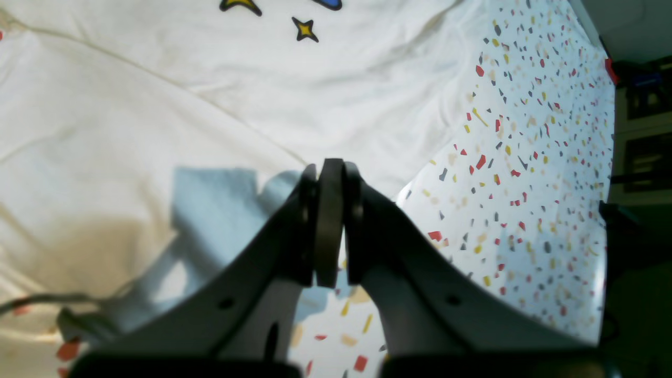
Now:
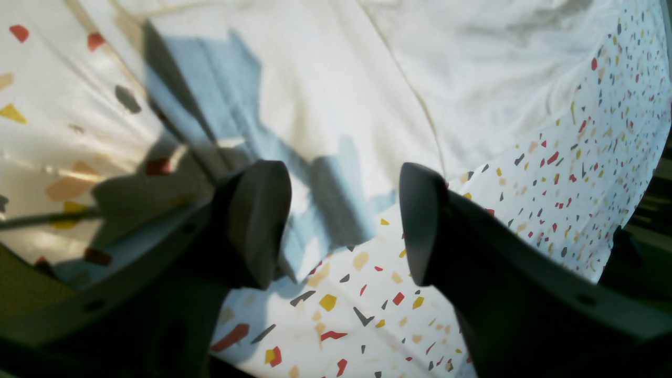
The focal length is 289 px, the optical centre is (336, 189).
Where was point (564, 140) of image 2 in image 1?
[484, 142]
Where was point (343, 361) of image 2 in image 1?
out of view
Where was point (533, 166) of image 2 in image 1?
[462, 175]
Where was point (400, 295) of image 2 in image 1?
[360, 358]
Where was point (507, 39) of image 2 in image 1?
[370, 77]
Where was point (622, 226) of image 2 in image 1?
[605, 199]
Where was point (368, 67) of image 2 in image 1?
[224, 143]
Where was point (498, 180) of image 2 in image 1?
[429, 200]
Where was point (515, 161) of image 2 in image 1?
[440, 177]
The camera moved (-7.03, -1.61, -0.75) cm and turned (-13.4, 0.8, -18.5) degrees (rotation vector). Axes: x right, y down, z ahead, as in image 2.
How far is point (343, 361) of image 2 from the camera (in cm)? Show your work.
Match in image 1: out of view, so can't triangulate
Depth ≈ 21.8 cm
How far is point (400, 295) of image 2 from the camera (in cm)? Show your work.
Match in image 1: (360, 358)
Lens distortion: small
Without the rotation = (360, 358) rotated by (13.4, -0.8, 18.5) degrees = (315, 276)
Disparity in x = 315 - 400 = -85 px
Pixels from centre = 315 - 336 = -21 px
Depth = (focal length × move right - pixels from centre × move ahead) / disparity = (289 × (-7.03) - (-21) × (-0.75)) / (-85) = (-2031.67 - 15.75) / (-85) = -2047.42 / (-85) = 24.1 cm
